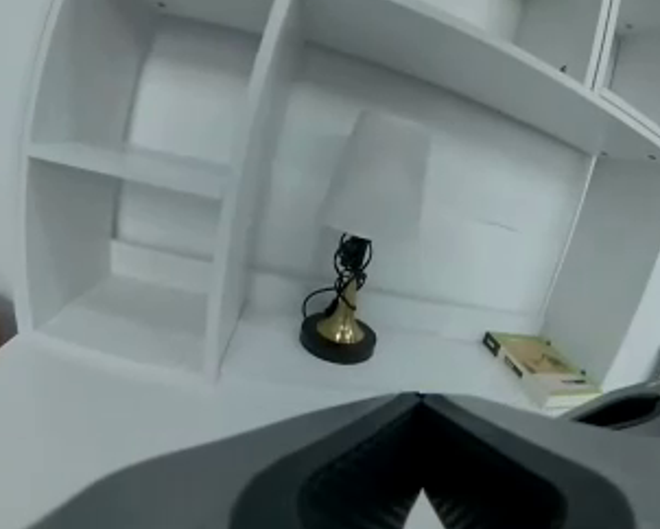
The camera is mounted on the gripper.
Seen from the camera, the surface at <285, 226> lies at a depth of 61.7 cm.
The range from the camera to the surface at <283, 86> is 44.4 cm.
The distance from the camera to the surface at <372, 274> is 65.7 cm.
